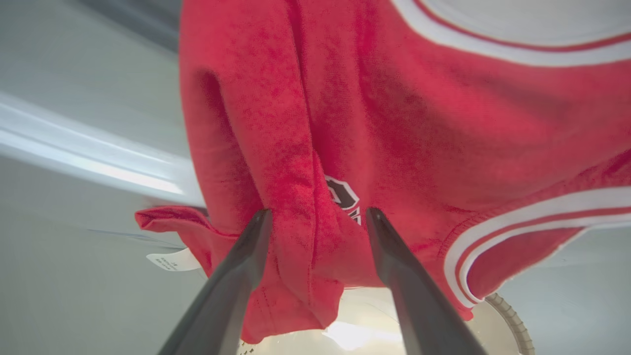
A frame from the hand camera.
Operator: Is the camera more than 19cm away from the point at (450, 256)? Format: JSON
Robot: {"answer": false}
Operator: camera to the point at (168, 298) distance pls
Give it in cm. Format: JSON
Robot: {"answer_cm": 29.8}
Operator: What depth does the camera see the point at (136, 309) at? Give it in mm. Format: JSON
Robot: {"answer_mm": 286}
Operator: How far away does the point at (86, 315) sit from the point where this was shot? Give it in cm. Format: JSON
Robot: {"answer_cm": 27.5}
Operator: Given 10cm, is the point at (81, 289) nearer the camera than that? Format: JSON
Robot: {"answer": false}
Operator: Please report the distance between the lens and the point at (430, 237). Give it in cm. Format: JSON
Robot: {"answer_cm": 13.5}
